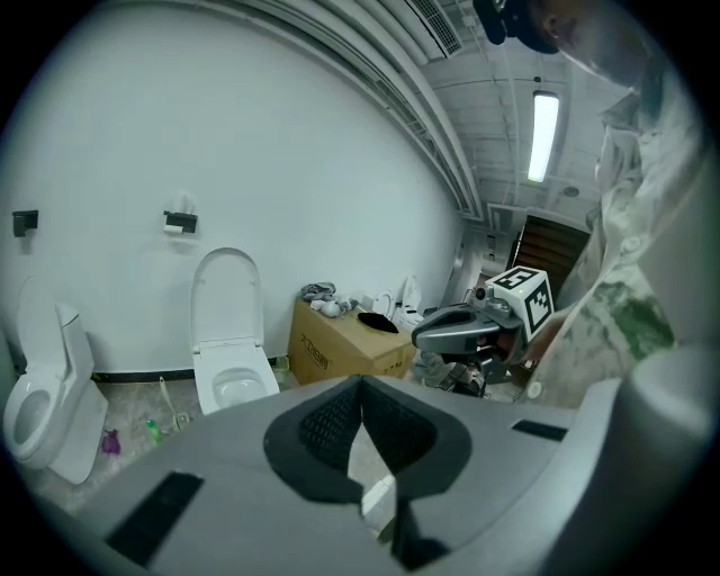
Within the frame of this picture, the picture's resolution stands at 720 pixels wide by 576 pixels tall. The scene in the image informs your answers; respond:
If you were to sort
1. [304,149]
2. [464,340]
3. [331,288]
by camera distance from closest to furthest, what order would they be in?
[464,340] → [304,149] → [331,288]

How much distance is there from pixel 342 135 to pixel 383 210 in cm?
82.3

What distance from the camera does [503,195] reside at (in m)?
2.208

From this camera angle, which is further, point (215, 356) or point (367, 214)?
point (367, 214)

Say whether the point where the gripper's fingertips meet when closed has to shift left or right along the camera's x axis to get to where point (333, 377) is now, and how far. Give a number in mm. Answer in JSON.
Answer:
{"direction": "left", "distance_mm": 179}

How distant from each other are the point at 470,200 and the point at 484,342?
3.492m

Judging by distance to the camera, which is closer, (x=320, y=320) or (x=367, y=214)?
(x=320, y=320)

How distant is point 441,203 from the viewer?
8.362 feet

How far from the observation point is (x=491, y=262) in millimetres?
4045

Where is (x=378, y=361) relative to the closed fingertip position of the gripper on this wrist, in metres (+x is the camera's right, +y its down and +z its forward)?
(0.085, 0.329, 0.742)

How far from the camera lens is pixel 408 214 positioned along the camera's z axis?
79.09 inches

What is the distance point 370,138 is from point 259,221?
1.257 metres

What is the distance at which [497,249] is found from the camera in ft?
12.751

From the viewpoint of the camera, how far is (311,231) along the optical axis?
1236 mm

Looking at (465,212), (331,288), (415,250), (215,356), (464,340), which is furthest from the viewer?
(465,212)

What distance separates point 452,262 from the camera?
3783 millimetres

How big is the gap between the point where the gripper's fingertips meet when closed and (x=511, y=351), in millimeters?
191

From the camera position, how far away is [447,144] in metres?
1.548

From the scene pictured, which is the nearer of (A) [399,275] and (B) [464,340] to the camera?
(B) [464,340]

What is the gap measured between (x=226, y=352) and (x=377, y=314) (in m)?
1.068

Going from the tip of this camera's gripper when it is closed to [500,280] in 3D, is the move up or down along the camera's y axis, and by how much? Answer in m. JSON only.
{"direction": "up", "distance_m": 0.066}

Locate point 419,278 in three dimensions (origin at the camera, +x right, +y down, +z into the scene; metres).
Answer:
(0.969, -0.184, 2.736)

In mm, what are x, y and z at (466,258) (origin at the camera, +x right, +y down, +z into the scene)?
(3026, -900, 4376)

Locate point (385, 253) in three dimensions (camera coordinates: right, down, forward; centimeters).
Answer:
(28.3, -41.6, 193.0)

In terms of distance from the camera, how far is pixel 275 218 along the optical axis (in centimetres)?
102.3

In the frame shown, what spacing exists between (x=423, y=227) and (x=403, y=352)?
1971mm

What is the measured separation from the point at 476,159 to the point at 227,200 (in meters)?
3.053
